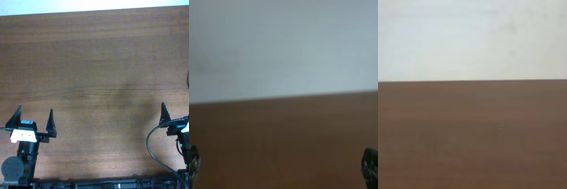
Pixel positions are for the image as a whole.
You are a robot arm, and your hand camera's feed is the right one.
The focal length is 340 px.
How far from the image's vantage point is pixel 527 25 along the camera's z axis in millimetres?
590

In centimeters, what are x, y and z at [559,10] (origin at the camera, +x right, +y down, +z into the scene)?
(14.7, -14.1, 56.7)

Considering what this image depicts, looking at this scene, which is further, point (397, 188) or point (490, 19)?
point (490, 19)

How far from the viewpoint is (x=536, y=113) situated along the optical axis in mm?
513

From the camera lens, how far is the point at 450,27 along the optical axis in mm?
626

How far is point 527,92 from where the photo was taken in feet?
1.929

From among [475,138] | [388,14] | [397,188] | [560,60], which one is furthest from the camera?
[388,14]

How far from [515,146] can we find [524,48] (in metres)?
0.228

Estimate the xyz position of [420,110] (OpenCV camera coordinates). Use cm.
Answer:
(-8.2, 2.7, 57.5)

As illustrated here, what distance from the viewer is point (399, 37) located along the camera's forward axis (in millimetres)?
656

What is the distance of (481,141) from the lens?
46.2cm

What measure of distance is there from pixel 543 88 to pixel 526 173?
0.789 feet

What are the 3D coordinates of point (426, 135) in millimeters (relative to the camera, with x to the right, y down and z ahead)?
(-63, 59, 497)

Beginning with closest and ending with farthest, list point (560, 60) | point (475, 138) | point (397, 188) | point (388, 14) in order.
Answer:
point (397, 188) < point (475, 138) < point (560, 60) < point (388, 14)

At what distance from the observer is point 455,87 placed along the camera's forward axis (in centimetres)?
64.5

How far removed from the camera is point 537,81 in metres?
0.621

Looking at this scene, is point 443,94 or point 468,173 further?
point 443,94

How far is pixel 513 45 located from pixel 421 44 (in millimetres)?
169

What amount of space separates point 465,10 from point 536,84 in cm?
17.6

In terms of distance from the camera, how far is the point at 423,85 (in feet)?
2.211

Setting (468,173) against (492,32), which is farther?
(492,32)

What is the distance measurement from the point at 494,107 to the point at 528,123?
8.2cm

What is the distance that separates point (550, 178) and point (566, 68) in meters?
0.288
